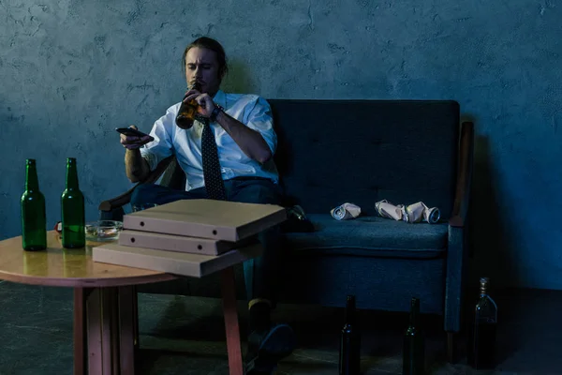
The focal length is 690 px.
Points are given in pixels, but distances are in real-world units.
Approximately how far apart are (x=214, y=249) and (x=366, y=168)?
1334 mm

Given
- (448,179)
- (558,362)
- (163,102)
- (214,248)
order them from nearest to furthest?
(214,248)
(558,362)
(448,179)
(163,102)

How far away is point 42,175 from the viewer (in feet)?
11.6

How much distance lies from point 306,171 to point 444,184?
0.56 meters

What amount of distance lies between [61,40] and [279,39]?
111 centimetres

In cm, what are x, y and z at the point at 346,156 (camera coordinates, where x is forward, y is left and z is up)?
(286, -27, 13)

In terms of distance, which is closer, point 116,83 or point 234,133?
point 234,133

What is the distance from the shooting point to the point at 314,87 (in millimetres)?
3191

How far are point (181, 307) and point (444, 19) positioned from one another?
169cm

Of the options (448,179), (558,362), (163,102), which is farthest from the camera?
(163,102)

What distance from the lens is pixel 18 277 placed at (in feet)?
5.08

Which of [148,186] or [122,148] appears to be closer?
[148,186]

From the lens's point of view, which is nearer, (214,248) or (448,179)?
(214,248)

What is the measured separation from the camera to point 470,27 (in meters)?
3.02

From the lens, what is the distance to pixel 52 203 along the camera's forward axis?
11.7 ft

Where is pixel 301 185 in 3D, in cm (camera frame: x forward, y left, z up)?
(289, -8, 1)

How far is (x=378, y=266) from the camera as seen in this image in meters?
2.38

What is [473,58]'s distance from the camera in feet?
9.96

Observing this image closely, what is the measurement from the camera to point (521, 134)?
3074mm

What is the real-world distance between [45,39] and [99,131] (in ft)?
1.75

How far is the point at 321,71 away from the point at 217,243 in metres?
1.72

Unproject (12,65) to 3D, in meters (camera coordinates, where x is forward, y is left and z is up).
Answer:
(3.51, 1.36, 0.62)

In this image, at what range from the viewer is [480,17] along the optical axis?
3.01 metres
